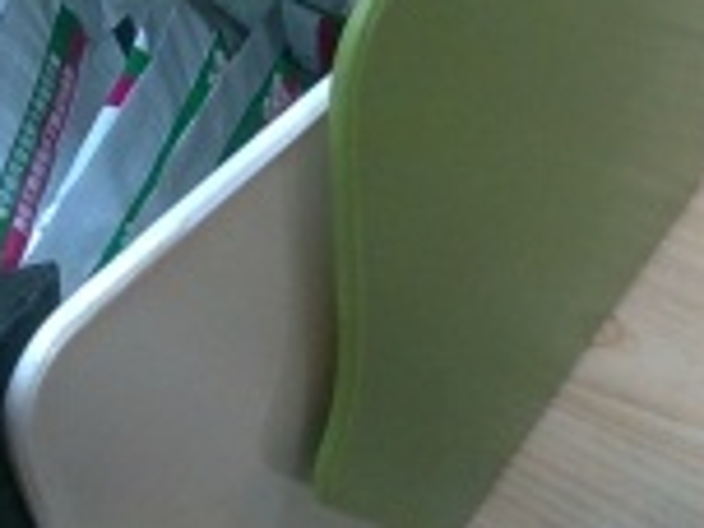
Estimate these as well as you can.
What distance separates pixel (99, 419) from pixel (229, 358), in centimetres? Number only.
1.5

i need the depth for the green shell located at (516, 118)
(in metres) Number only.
0.126

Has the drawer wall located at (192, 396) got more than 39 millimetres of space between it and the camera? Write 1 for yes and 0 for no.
1

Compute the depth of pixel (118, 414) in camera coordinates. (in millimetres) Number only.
85

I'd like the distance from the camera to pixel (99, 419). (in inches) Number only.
3.3

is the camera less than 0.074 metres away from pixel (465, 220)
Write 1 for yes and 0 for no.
0

